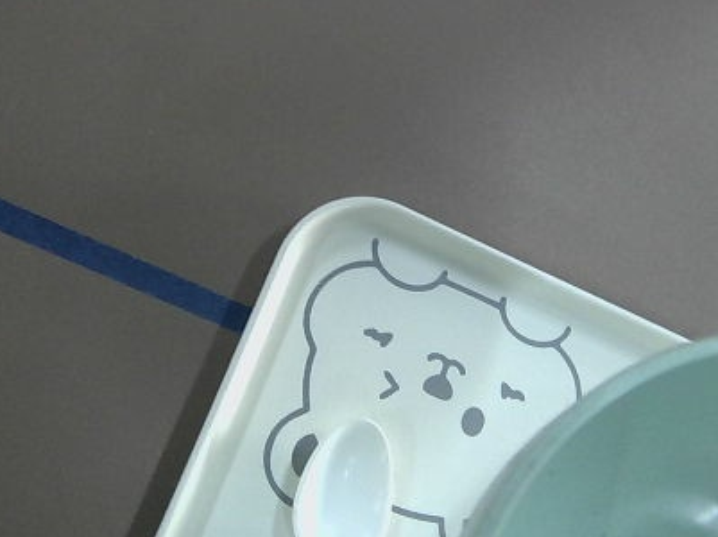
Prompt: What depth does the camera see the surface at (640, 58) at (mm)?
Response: roughly 355 millimetres

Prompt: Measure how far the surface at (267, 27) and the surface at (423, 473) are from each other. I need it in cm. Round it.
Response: roughly 17 centimetres

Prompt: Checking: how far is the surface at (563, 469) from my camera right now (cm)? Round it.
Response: roughly 18 centimetres

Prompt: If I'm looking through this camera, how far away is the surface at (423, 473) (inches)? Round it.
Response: roughly 12 inches

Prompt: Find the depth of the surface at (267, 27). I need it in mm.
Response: roughly 309 millimetres

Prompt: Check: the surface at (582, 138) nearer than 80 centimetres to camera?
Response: yes

